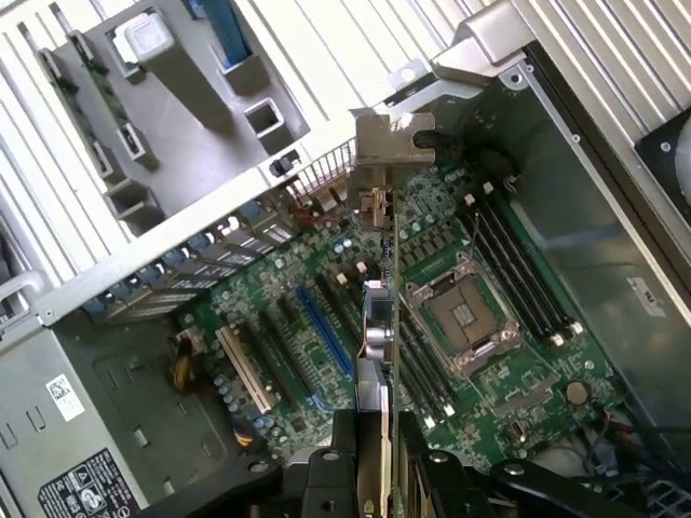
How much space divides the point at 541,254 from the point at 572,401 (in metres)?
0.135

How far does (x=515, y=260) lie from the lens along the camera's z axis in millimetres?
391

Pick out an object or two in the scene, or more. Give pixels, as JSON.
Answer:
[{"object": "gpu", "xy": [375, 325]}]

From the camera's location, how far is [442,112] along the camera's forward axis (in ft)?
0.999

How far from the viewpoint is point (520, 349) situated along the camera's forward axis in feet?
1.261

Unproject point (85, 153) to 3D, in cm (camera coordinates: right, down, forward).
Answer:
(-27.0, -11.5, 43.9)

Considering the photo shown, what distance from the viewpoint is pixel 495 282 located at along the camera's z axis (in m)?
0.392

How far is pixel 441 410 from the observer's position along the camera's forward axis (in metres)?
0.380

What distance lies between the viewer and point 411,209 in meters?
0.399

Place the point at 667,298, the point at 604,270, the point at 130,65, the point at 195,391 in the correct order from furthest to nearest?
the point at 130,65 → the point at 195,391 → the point at 604,270 → the point at 667,298

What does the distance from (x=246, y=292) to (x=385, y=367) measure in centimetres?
28.2

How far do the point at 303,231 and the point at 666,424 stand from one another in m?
0.348

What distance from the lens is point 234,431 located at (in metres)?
0.363

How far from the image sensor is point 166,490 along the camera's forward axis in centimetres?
26.7

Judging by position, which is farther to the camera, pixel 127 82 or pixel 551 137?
pixel 127 82

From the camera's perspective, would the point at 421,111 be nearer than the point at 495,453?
Yes

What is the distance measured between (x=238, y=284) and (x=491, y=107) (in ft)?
0.866

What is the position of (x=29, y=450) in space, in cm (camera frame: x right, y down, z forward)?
(-18.6, 11.0, 24.8)
